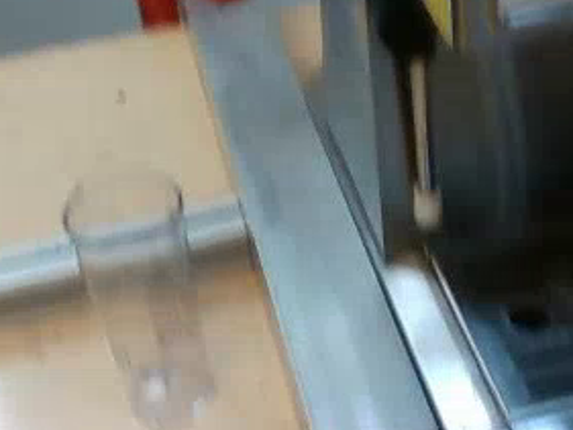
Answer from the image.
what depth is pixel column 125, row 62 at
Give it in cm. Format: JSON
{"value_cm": 85.9}
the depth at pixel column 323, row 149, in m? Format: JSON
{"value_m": 0.665}
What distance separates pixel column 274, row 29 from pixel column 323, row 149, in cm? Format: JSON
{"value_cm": 13.8}
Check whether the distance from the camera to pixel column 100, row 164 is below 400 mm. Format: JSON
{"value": false}
